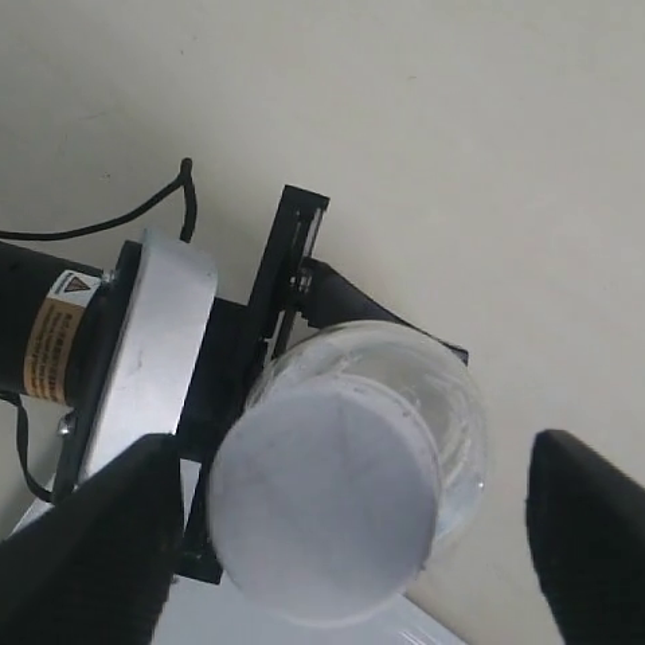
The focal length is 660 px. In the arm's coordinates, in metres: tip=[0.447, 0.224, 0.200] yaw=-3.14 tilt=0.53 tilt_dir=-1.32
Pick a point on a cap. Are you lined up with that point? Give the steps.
Cap: pixel (325, 500)
Going straight down, the gripper lands at: (358, 482)
Offset right in the image ≈ -0.004 m
Offset up in the image ≈ -0.001 m
Image right, in the arm's axes = (cos(yaw), sin(yaw)) = (cos(-3.14), sin(-3.14)) = (-1.000, -0.002)
Image up, in the arm's axes = (-sin(yaw), cos(yaw)) = (0.002, -1.000)
Move = offset right × image right + offset up × image up = -0.004 × (-1.000, -0.002) + (-0.001) × (0.002, -1.000) = (0.004, 0.001) m
Goal = tip + move = (0.447, 0.224) + (0.004, 0.001) = (0.451, 0.225) m
Length of the move = √(0.004² + 0.001²) = 0.004 m
Lined up (within 0.02 m)? 0.004 < 0.02, so yes
